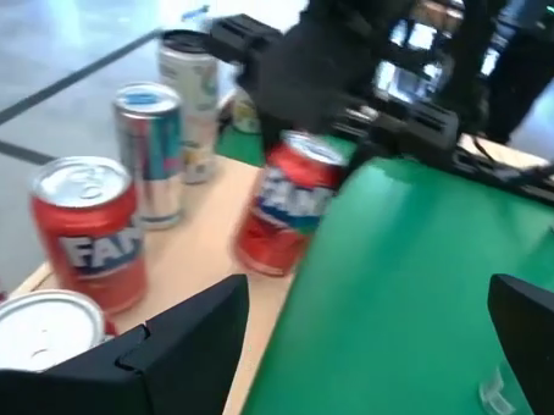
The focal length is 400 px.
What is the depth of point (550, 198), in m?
0.733
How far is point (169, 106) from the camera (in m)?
0.335
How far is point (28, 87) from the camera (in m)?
1.903
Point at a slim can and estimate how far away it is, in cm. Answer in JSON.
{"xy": [147, 105], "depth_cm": 32.8}
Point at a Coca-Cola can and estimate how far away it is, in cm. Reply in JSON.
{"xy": [40, 328], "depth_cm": 18.6}
